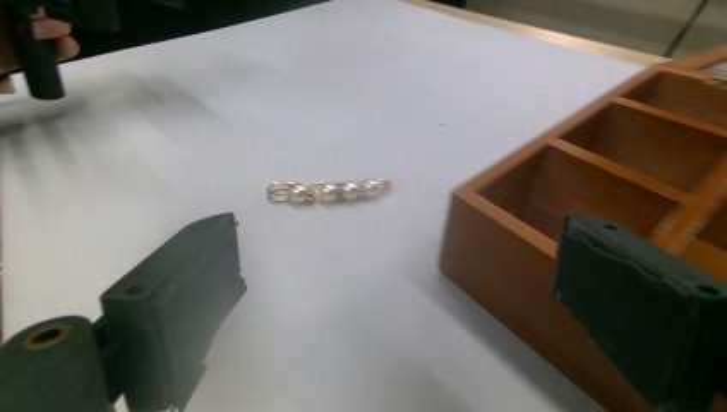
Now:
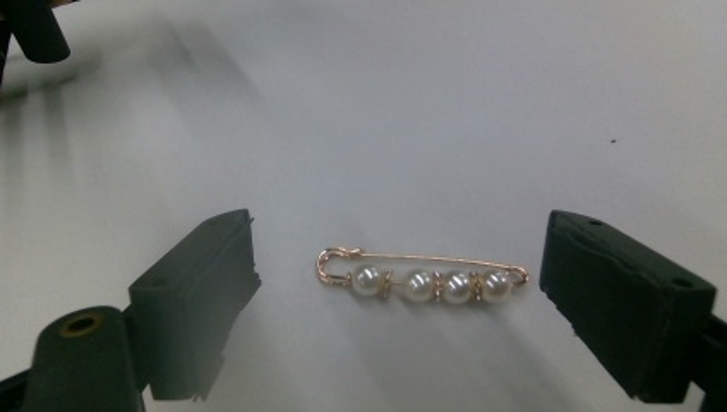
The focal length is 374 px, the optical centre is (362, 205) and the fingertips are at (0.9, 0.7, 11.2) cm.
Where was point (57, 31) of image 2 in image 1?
[57, 77]
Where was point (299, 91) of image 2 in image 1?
[247, 112]
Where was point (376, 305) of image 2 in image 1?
[304, 205]
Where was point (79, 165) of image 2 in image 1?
[87, 167]
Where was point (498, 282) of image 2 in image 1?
[373, 184]
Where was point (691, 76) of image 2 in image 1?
[483, 92]
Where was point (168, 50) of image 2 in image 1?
[141, 94]
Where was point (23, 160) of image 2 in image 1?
[34, 169]
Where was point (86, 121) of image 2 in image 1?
[84, 139]
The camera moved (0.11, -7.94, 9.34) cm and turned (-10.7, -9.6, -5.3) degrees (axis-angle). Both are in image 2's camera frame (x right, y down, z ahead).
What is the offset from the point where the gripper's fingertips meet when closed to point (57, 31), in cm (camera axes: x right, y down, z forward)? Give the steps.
Match in image 1: (57, 77)
Lens distortion: small
Corrected for the turn = (57, 77) rotated by (10.7, 9.6, 5.3) degrees = (144, -12)
Parallax in x = 144 - 57 = 87 px
Pixels from centre = 144 - 362 = -218 px
Depth = (focal length × move right - pixels from centre × move ahead) / parallax = (374 × 0.11 - (-218) × 9.34) / 87 = (41.14 - (-2036.12)) / 87 = 2077.26 / 87 = 23.9 cm
Right of the camera ≈ -19.7 cm
Down from the camera ≈ -11.2 cm
From the fingertips = (right, down, depth) - fingertips = (-19.7, -11.2, 23.9) - (0.9, 0.7, 11.2) = (-20.6, -11.9, 12.7) cm
Between the fingers? no
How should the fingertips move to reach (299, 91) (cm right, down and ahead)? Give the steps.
Match in image 1: (247, 112)
Lens distortion: small
Corrected for the turn = (247, 112) rotated by (10.7, 9.6, 5.3) degrees = (320, 30)
Parallax in y = 30 - 91 = -61 px
Pixels from centre = 30 - 205 = -175 px
Depth = (focal length × move down - pixels from centre × move ahead) / parallax = (374 × (-7.94) - (-175) × 9.34) / (-61) = (-2969.56 - (-1634.5)) / (-61) = -1335.06 / (-61) = 21.9 cm
Right of the camera = (x - centre x) × depth / focal length = (299 - 362) × 21.9 / 374 = -3.7 cm
Down from the camera = (y - centre y) × depth / focal length = (91 - 205) × 21.9 / 374 = -6.7 cm
From the fingertips = (right, down, depth) - fingertips = (-3.7, -6.7, 21.9) - (0.9, 0.7, 11.2) = (-4.6, -7.4, 10.7) cm
Between the fingers? no
